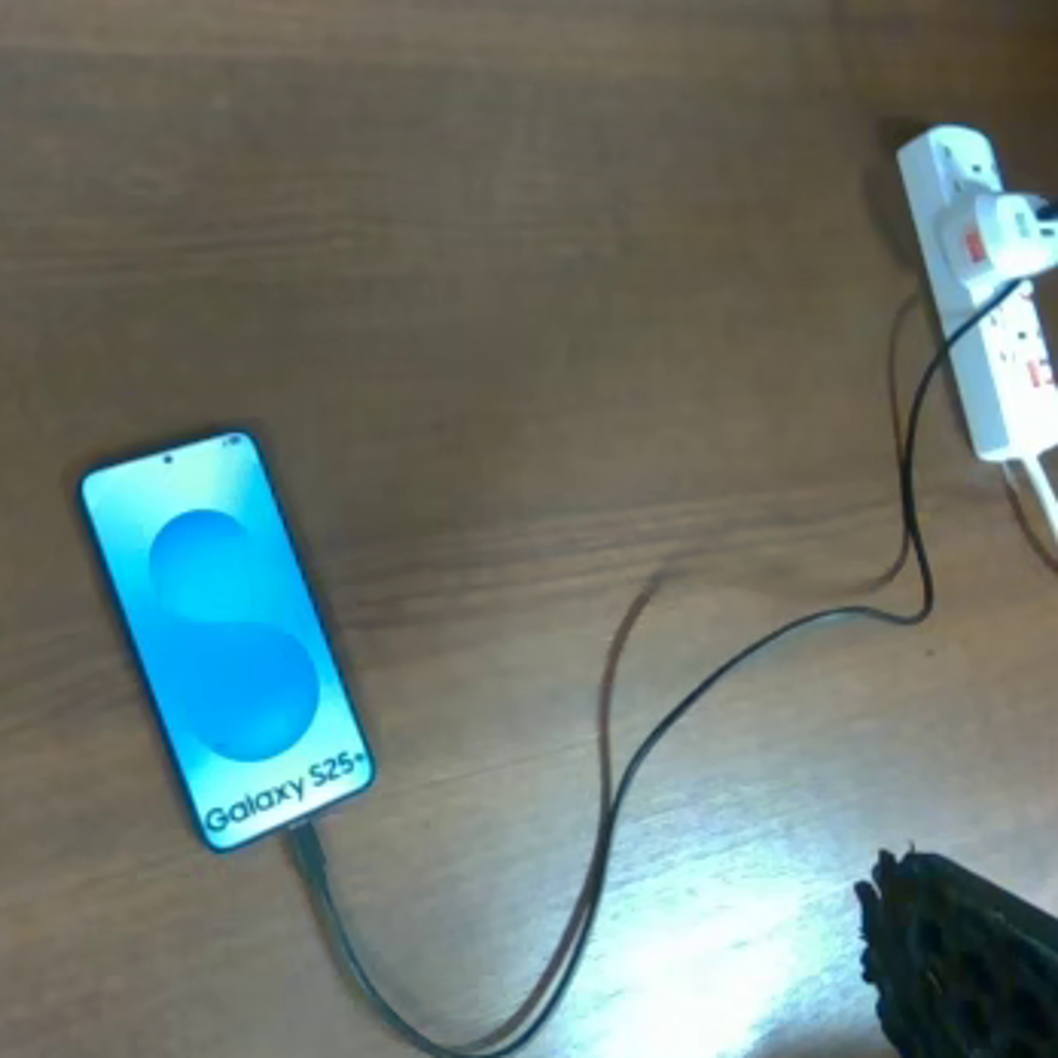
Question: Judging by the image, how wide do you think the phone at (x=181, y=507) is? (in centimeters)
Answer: About 7 cm.

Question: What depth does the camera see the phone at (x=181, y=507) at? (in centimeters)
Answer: The phone at (x=181, y=507) sits about 40 cm away.

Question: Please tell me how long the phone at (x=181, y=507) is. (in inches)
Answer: Around 6 in, longest side.

